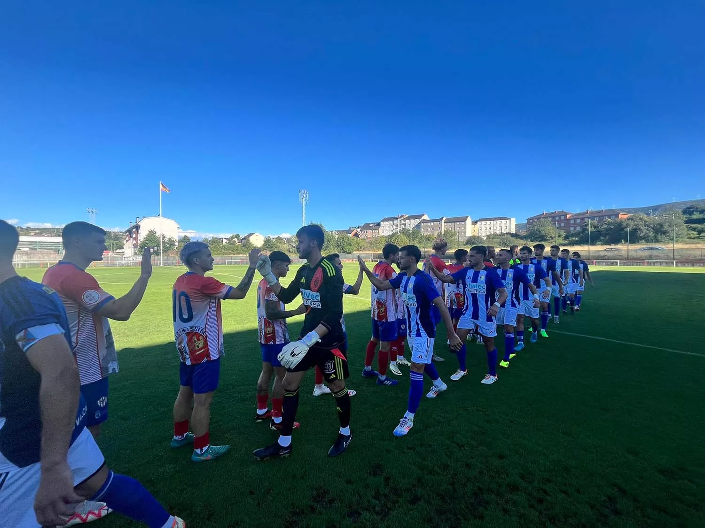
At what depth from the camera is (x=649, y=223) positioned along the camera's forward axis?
60.6 metres

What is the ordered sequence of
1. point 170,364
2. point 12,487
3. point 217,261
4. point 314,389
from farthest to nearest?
point 217,261 > point 170,364 > point 314,389 > point 12,487

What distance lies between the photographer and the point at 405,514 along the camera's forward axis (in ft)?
9.06

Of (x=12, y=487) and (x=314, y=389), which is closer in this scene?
(x=12, y=487)

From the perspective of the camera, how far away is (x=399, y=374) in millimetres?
6238

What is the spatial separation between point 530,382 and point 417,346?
2774 millimetres

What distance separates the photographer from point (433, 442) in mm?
3830

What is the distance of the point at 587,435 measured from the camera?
12.9 ft

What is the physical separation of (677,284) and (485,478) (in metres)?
25.2

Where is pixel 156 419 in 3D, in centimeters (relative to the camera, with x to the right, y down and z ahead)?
(-274, 217, 451)

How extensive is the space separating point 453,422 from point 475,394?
109cm

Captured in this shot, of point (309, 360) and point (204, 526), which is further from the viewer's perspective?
point (309, 360)

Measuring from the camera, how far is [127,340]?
9.19 meters

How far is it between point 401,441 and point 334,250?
68.7 metres

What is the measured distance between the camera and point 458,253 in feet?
26.9

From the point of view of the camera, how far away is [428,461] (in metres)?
3.47

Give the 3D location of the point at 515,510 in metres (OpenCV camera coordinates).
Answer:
(1.41, 2.13, 2.78)

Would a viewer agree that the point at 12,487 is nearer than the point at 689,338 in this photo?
Yes

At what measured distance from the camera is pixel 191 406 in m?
3.81

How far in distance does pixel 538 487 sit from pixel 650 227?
78603mm

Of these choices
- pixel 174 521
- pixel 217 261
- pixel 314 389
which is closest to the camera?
pixel 174 521

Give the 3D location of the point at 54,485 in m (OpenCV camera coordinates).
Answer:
(-1.33, 0.99, 1.44)

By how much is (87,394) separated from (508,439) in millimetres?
4363
